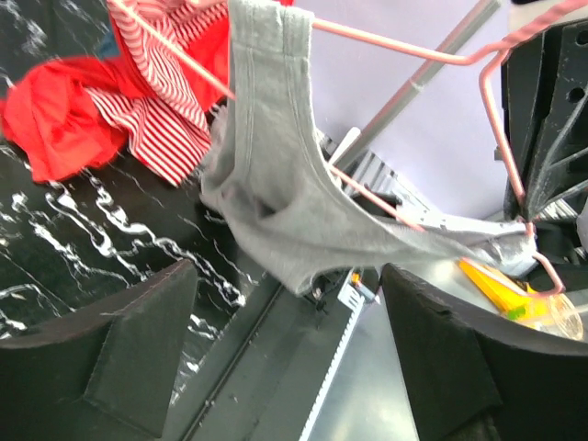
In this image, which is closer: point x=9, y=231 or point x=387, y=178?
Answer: point x=9, y=231
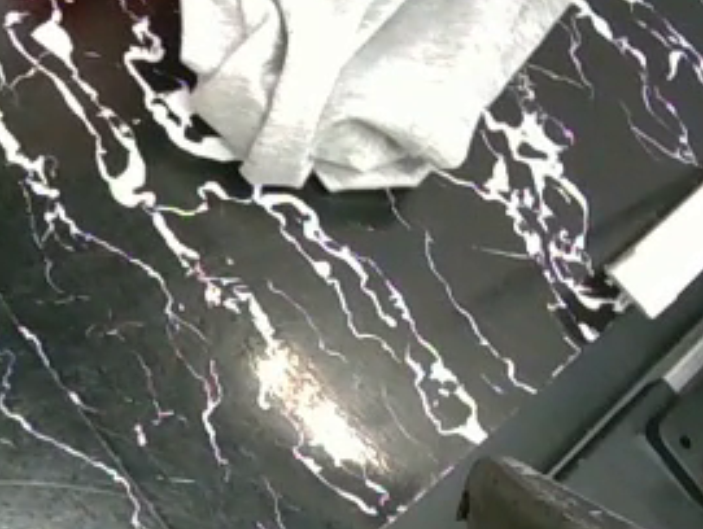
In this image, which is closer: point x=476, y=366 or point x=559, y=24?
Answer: point x=476, y=366
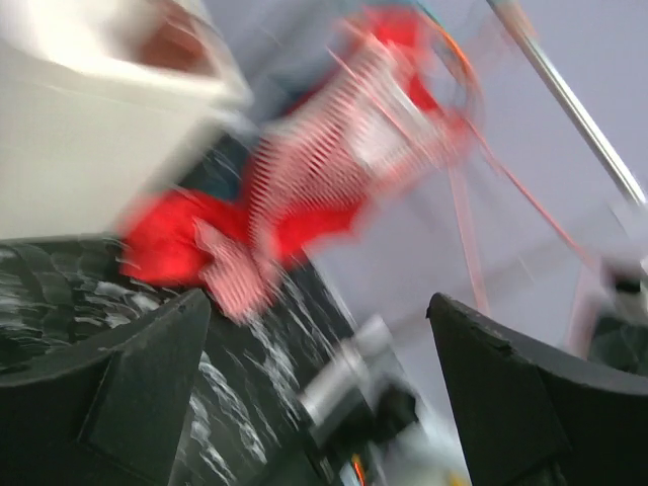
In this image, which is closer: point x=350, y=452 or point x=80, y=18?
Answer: point x=80, y=18
